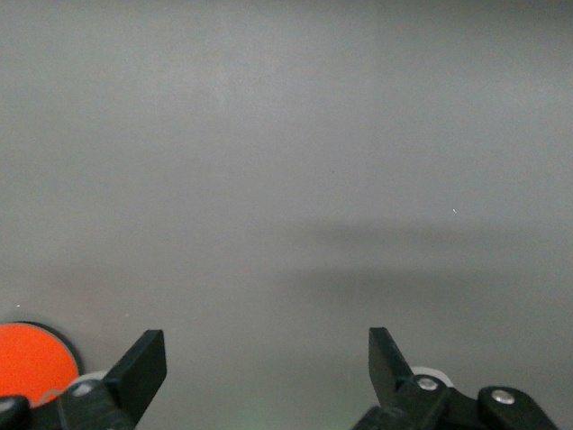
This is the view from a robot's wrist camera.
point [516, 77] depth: 18.8 inches.
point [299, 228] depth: 21.2 inches.
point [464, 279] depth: 21.3 inches.
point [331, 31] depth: 18.8 inches.
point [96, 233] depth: 21.9 inches.
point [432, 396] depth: 3.9 inches.
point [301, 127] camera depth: 19.9 inches.
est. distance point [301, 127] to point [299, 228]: 5.9 inches.
